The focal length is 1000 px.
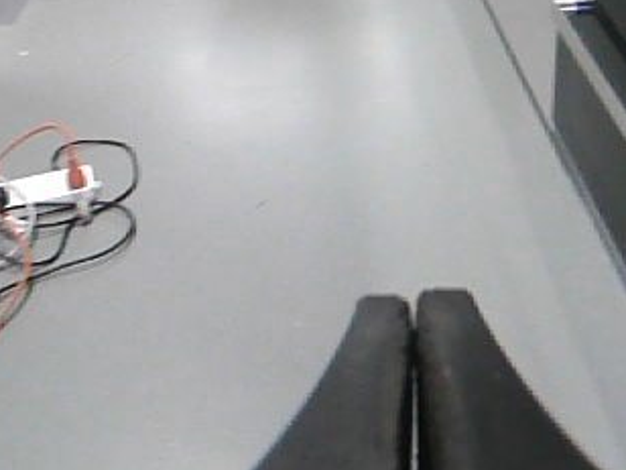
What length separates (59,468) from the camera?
4.367 ft

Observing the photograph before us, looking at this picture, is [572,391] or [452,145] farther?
[452,145]

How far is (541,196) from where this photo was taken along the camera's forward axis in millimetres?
1729

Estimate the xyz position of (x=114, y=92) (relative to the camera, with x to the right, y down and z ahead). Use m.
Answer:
(-0.412, -0.297, 2.125)

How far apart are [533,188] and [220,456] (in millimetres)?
743

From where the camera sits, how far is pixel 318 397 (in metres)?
0.093

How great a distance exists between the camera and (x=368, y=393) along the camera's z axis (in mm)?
94

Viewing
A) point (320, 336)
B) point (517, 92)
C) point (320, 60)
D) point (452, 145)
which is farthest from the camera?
point (320, 60)

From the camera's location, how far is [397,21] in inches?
91.84

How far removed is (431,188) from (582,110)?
35.4cm

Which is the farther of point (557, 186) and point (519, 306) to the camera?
point (557, 186)

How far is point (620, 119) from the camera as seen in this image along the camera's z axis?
3.998ft

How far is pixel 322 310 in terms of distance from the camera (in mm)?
1531

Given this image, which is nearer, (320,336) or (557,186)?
(320,336)

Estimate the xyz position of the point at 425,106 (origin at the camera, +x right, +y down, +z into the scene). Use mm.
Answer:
(226, -256, 2009)

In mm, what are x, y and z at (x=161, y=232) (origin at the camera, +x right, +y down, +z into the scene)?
(-250, -5, 1716)

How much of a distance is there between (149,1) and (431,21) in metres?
0.713

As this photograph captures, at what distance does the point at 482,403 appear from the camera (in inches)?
3.55

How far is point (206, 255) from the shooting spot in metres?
1.656

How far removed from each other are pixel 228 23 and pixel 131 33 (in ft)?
0.734

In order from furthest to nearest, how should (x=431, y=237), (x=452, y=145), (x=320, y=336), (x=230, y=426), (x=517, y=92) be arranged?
(x=517, y=92), (x=452, y=145), (x=431, y=237), (x=320, y=336), (x=230, y=426)

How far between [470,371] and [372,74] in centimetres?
206.6

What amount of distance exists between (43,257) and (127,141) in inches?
14.11
